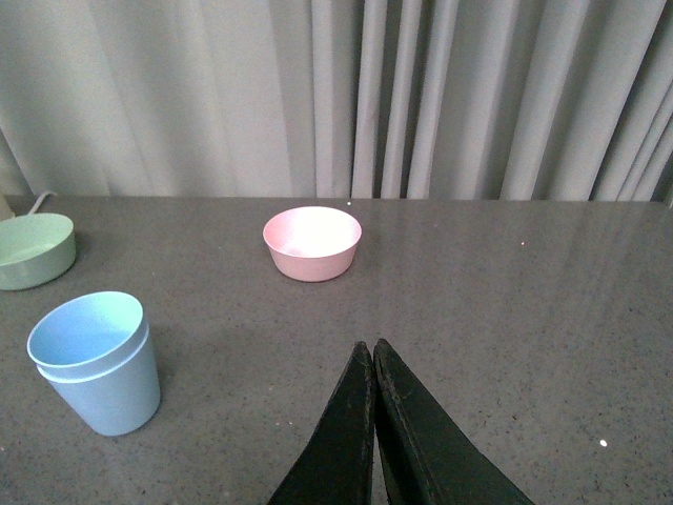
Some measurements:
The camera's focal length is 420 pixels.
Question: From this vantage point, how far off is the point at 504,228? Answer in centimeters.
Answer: 60.6 cm

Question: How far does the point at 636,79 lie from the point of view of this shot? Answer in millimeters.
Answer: 564 mm

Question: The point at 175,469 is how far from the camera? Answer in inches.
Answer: 12.0 in

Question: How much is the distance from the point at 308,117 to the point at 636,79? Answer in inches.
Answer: 17.8 in

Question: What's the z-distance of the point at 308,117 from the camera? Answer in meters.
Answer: 0.607 m

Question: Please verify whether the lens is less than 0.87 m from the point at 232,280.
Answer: Yes

